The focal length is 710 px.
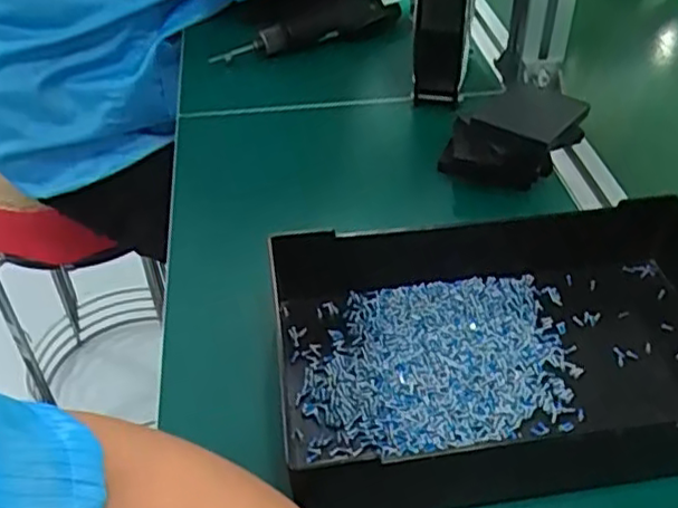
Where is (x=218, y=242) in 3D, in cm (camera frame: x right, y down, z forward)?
(-18.4, -1.6, 110.4)

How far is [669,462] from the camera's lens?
1.119 feet

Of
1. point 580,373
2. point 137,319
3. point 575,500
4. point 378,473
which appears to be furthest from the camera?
point 137,319

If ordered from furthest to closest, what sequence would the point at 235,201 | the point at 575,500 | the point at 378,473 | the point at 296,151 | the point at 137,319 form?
1. the point at 137,319
2. the point at 235,201
3. the point at 296,151
4. the point at 575,500
5. the point at 378,473

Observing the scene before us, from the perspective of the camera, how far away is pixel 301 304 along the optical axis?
440mm

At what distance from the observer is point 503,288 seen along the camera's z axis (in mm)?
444

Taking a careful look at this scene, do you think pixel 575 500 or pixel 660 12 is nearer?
pixel 575 500

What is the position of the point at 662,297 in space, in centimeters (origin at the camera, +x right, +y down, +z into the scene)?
(20.0, 2.7, 43.1)

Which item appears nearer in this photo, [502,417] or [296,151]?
[502,417]

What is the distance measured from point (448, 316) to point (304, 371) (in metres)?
0.094

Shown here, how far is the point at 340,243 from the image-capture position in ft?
1.373

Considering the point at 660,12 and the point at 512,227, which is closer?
the point at 512,227

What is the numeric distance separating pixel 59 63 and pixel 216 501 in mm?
672

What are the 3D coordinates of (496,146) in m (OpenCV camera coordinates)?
(0.121, -0.082, 0.548)

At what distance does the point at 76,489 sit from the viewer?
0.815ft

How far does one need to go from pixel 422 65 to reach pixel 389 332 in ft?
1.049

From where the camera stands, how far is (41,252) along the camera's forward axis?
0.957 m

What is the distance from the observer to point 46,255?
956 mm

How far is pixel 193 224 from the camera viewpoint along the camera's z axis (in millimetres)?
1046

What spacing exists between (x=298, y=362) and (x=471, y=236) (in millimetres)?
133

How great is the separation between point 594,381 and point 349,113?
0.392 meters

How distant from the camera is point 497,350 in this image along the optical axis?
40.1cm

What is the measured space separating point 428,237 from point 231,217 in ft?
2.019
